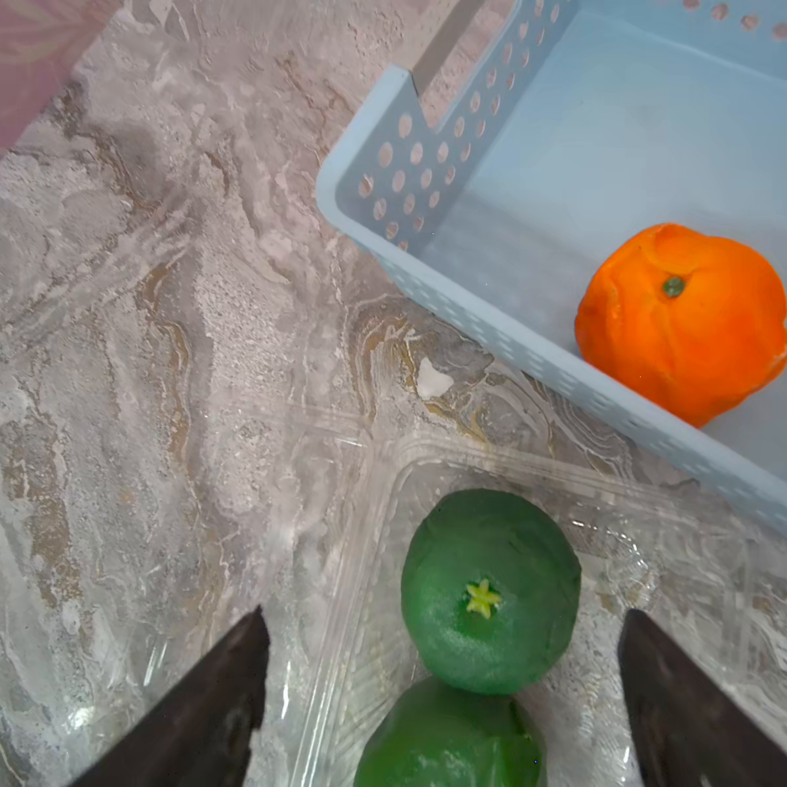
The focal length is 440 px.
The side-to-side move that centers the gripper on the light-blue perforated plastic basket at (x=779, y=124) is 0.172 m to the right.
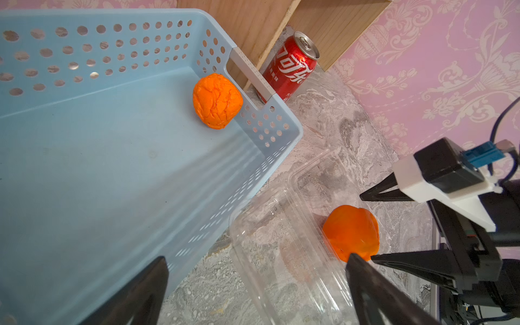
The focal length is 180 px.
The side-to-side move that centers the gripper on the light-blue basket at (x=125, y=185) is 0.140 m to the left.
